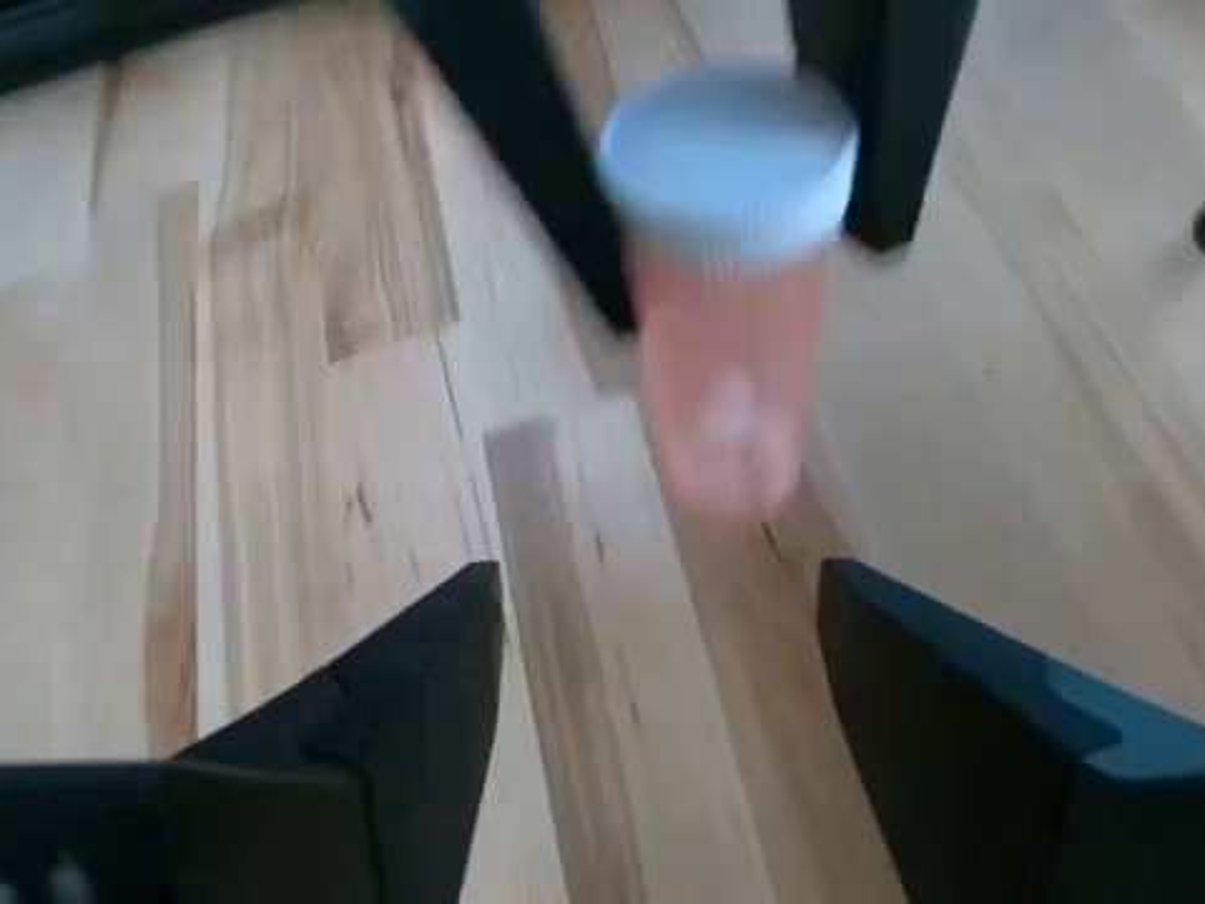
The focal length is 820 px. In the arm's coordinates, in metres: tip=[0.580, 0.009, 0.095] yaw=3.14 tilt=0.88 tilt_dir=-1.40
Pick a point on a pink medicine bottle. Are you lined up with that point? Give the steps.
Pink medicine bottle: pixel (726, 154)
Spot straight below the gripper: (720, 723)
Error right in the picture ≈ 0.013 m
Error up in the picture ≈ 0.036 m
Picture right, in the arm's axes = (cos(yaw), sin(yaw)) = (cos(3.14), sin(3.14)) = (-1.000, 0.002)
Picture up, in the arm's axes = (-sin(yaw), cos(yaw)) = (-0.002, -1.000)
Move = error right × picture right + error up × picture up = 0.013 × (-1.000, 0.002) + 0.036 × (-0.002, -1.000) = (-0.013, -0.036) m
Target = tip + move = (0.580, 0.009) + (-0.013, -0.036) = (0.567, -0.027) m
Length of the move = √((-0.013)² + (-0.036)²) = 0.038 m
Lined up (within 0.02 m)? 0.038 ≥ 0.02, so no
